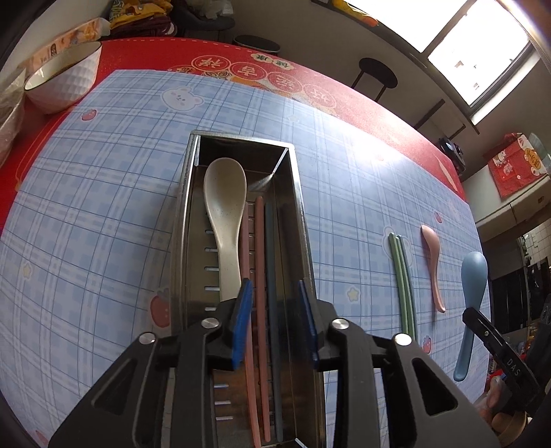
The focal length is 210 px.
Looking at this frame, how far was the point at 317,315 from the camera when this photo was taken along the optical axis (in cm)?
8.0

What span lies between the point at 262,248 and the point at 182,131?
161 millimetres

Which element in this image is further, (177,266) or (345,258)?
(345,258)

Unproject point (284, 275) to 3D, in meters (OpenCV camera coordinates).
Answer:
(0.009, 0.038, 0.171)

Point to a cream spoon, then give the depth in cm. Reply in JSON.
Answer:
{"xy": [225, 207], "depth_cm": 16.7}

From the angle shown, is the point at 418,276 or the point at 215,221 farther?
the point at 418,276

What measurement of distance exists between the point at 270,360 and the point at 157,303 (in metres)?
0.100

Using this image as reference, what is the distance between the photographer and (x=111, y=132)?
17.4 centimetres

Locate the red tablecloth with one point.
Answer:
(172,55)

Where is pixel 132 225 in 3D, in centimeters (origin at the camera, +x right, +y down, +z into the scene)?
(-12.0, -0.3, 15.1)

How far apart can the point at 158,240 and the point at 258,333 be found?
110mm

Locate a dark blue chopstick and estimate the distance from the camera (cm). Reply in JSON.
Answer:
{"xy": [271, 276], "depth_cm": 17.4}

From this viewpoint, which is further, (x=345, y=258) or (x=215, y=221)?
(x=345, y=258)

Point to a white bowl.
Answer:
[63,81]

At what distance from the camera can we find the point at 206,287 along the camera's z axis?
6.10 inches

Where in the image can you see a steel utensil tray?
(187,221)

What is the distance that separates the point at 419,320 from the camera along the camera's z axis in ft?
0.705

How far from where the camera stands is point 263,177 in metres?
0.211

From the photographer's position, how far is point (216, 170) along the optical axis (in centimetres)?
17.1

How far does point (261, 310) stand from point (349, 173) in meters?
0.211

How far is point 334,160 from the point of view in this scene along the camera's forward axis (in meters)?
0.269

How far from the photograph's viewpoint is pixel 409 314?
0.681 feet
